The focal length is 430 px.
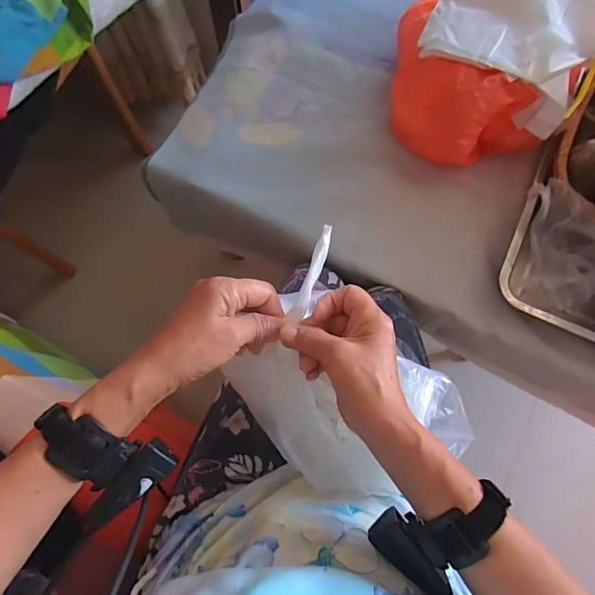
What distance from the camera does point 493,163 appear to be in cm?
63.4

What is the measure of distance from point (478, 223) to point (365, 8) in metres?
0.414

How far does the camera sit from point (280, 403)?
38.3cm

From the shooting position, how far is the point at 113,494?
0.307 m

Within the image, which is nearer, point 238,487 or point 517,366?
point 238,487

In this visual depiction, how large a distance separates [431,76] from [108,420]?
1.821 ft

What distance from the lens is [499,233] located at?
1.985ft

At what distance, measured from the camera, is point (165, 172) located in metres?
0.634

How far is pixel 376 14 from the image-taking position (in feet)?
2.384

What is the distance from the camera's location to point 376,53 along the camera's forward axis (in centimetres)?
70.8

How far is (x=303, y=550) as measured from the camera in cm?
33.5

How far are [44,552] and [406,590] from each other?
37.2 centimetres

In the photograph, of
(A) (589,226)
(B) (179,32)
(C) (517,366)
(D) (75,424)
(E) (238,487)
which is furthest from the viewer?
(B) (179,32)

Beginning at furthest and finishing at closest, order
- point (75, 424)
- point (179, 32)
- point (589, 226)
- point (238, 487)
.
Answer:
point (179, 32) > point (589, 226) > point (238, 487) > point (75, 424)

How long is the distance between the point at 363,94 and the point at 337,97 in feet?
0.137

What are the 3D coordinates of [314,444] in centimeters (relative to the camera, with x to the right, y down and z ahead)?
(1.6, 14.0, 39.7)

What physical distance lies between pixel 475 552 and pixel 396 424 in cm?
9.9

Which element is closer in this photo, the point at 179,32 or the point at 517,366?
the point at 517,366

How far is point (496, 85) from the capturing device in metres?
0.542

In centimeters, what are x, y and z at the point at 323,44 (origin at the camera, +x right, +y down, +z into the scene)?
(4.3, -40.2, 71.0)

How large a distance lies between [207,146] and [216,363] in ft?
1.382

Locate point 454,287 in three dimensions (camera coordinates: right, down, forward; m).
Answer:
(0.225, -0.012, 0.609)

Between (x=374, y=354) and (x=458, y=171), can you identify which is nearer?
(x=374, y=354)
